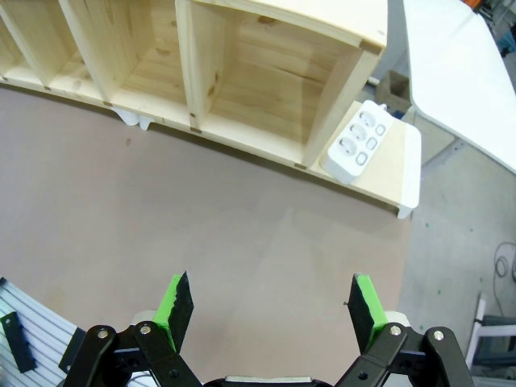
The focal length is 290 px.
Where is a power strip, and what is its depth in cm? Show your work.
Pixel: (359, 145)
Edges: (342, 130), (374, 154)
Span in pixels = sqrt((374 - 342)**2 + (154 - 130)**2) = 40 px
Real span ~ 7.1 cm
Depth = focal length * real span / span in pixels = 290 * 7.1 / 40 = 51.5 cm
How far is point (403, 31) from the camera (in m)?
1.346
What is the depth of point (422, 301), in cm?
140.5
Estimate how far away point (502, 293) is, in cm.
148.4
